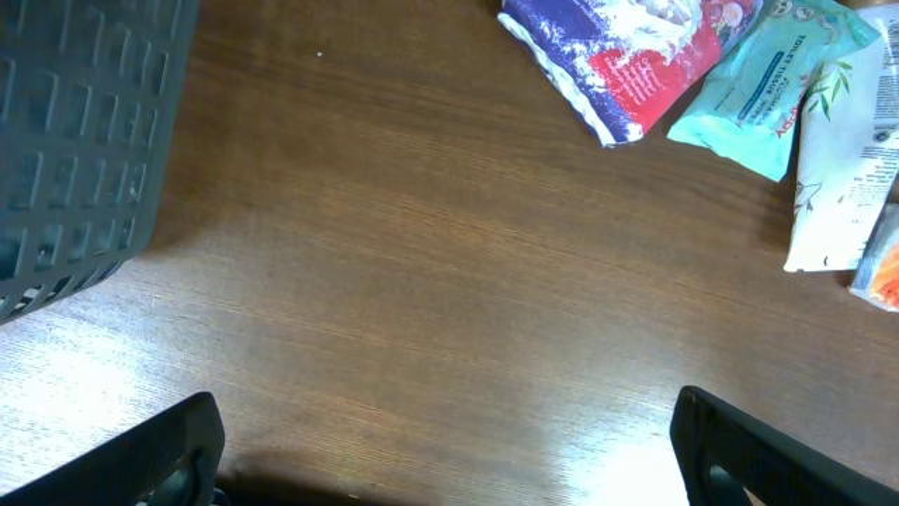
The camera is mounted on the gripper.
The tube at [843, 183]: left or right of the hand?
right
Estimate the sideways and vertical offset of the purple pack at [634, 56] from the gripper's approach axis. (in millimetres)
116 mm right / 58 mm up
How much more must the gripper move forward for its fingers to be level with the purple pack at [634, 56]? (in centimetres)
~24.0 cm
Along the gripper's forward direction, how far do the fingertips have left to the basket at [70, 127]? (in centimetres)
~16.3 cm
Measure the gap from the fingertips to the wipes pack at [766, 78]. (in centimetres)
~34.4 cm
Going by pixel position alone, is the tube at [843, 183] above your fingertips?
yep
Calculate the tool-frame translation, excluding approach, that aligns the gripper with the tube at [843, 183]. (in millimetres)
279 mm right / 24 mm down
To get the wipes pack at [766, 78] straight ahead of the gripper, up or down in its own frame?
up
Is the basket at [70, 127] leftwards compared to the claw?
yep
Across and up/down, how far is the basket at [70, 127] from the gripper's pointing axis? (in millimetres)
193 mm left / 29 mm up
